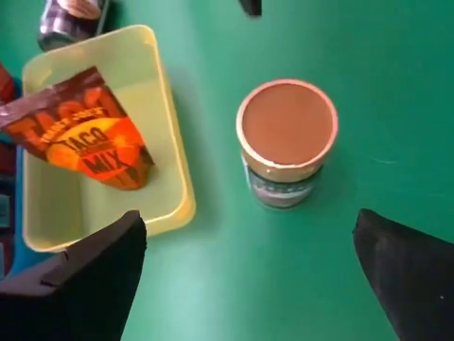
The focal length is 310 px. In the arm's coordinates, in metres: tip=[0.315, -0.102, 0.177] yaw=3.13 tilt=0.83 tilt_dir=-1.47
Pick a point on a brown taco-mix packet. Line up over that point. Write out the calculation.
Brown taco-mix packet: pixel (70, 123)
Where the gripper would land: (258, 285)
Gap right in the picture ≈ -0.124 m
Gap up in the picture ≈ 0.097 m
Picture right, in the arm's axes = (cos(yaw), sin(yaw)) = (cos(3.13), sin(3.13)) = (-1.000, 0.012)
Picture up, in the arm's axes = (-sin(yaw), cos(yaw)) = (-0.012, -1.000)
Move = gap right × picture right + gap up × picture up = -0.124 × (-1.000, 0.012) + 0.097 × (-0.012, -1.000) = (0.123, -0.098) m
Target = tip + move = (0.315, -0.102) + (0.123, -0.098) = (0.438, -0.200) m
Length of the move = √(0.123² + (-0.098)²) = 0.157 m
Lined up already (within 0.02 m)? 0.157 ≥ 0.02, so no
